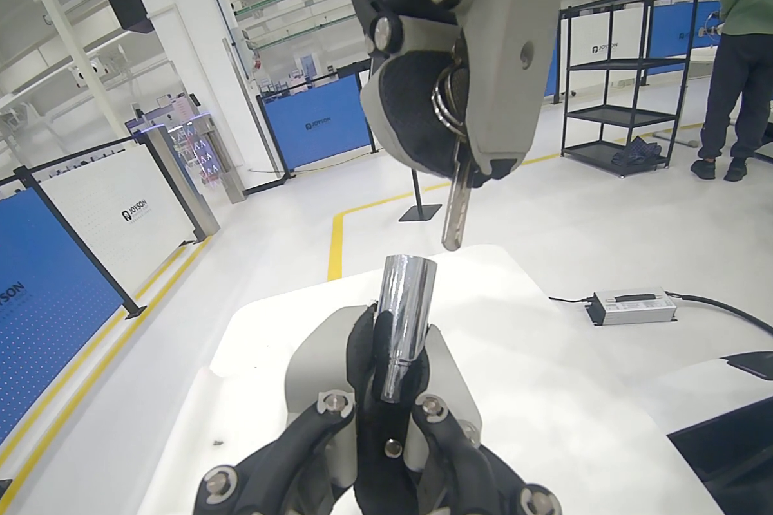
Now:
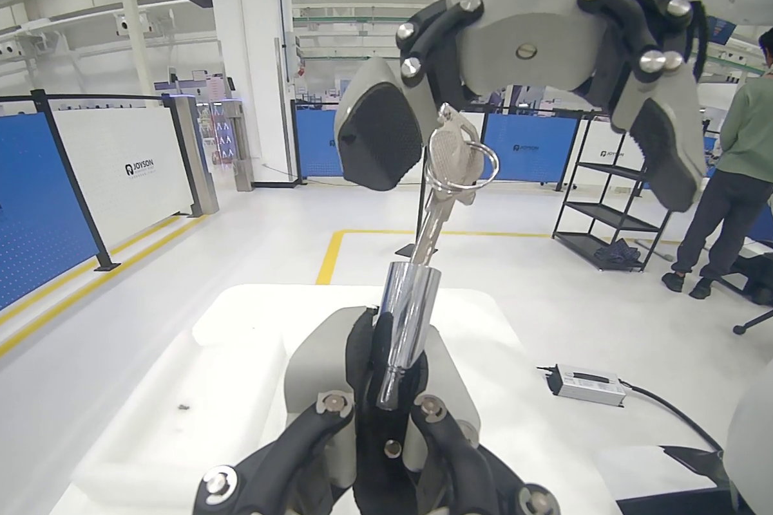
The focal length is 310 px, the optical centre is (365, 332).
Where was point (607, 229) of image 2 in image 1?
[619, 130]
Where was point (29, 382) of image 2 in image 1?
[97, 436]
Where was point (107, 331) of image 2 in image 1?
[152, 371]
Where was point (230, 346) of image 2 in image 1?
[249, 370]
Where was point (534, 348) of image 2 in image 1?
[565, 283]
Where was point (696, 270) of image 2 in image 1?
[726, 150]
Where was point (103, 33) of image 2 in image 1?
[65, 90]
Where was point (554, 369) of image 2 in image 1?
[593, 298]
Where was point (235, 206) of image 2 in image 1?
[234, 220]
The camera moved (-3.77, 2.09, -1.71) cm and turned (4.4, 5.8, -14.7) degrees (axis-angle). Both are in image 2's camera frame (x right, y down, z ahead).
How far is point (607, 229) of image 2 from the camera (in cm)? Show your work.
In image 1: (619, 130)
Lens distortion: too large to triangulate
Depth ≈ 291.7 cm
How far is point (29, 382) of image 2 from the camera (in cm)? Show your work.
In image 1: (97, 436)
Lens distortion: too large to triangulate
Depth ≈ 130.7 cm
